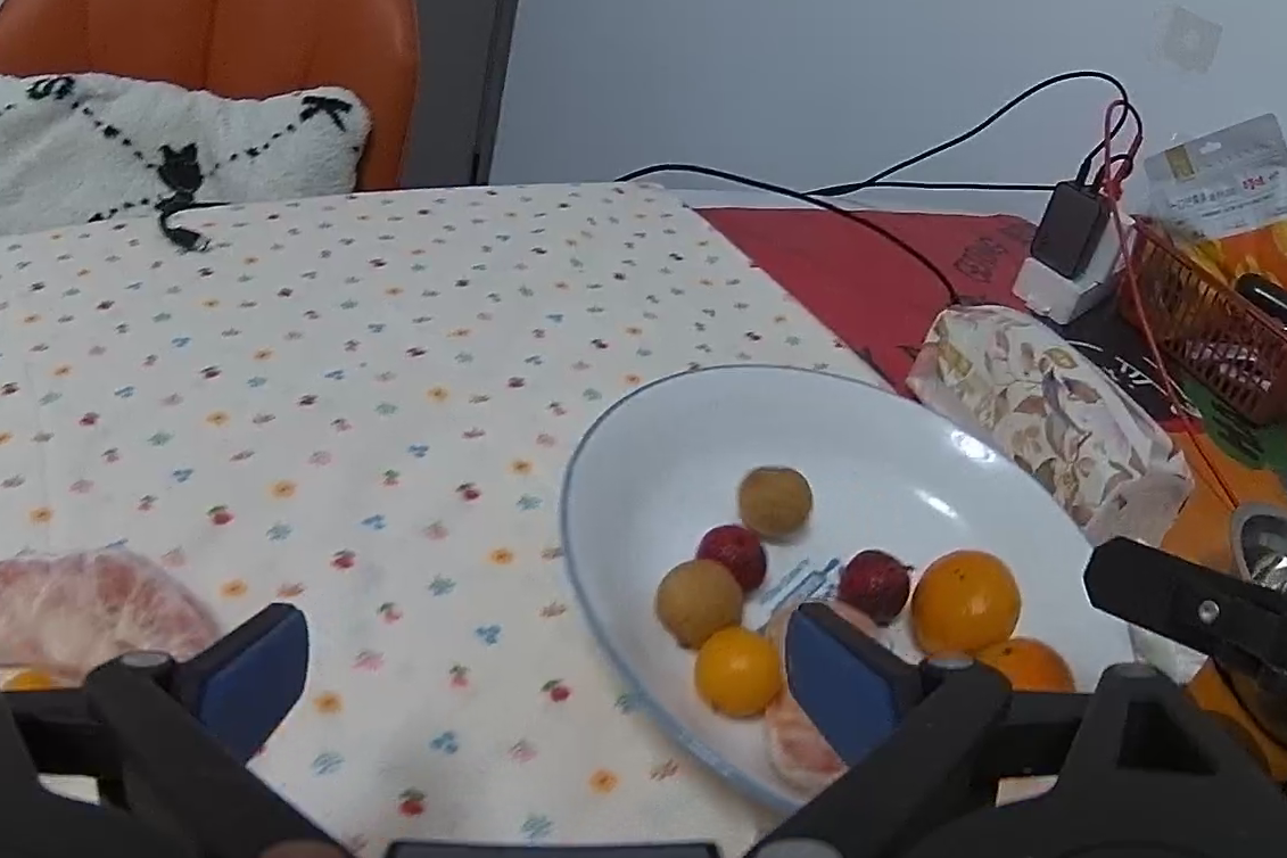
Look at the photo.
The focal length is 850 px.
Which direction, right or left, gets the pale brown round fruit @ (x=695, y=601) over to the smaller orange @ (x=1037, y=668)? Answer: right
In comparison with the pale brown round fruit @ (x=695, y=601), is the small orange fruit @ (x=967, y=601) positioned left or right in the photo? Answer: right
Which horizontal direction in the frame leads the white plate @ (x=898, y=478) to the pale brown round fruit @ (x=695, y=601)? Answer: left
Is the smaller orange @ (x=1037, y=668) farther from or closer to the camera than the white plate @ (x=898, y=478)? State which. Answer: closer
